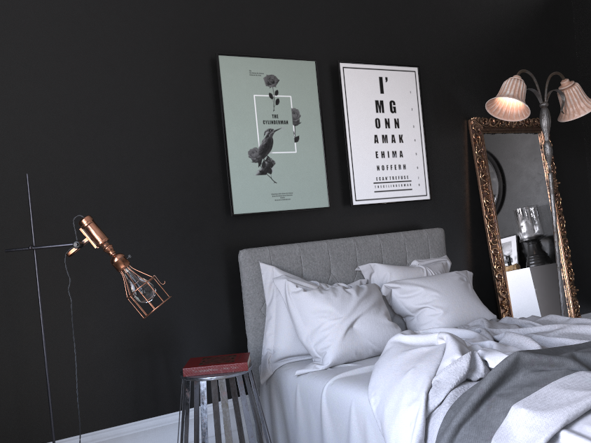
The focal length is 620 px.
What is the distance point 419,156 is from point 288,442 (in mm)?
2457

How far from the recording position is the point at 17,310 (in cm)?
342

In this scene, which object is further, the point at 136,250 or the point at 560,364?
the point at 136,250

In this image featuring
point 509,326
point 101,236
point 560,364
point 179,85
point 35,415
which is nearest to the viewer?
point 560,364

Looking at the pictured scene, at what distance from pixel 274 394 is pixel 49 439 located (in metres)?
1.31

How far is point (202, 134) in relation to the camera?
13.3ft

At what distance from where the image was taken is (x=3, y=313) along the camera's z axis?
338cm

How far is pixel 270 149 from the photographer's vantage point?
425 centimetres

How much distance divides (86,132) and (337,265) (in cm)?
187

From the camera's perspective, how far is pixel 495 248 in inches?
204

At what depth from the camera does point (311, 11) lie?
179 inches

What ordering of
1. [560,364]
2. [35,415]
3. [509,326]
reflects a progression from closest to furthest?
1. [560,364]
2. [35,415]
3. [509,326]

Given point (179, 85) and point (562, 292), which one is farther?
point (562, 292)

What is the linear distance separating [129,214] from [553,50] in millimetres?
4353

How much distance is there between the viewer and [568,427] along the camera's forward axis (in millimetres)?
2109

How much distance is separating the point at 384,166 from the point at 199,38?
65.3 inches

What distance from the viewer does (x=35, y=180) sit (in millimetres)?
3509

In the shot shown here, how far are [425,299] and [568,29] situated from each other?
3.57 m

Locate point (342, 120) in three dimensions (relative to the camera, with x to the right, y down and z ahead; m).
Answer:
(0.34, -0.75, 4.63)

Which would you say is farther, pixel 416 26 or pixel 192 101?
pixel 416 26

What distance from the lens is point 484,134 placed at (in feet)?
17.6

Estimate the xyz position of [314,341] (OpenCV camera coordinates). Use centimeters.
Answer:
(11, 71, 365)

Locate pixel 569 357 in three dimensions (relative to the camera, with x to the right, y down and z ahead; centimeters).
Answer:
(111, 55, 252)
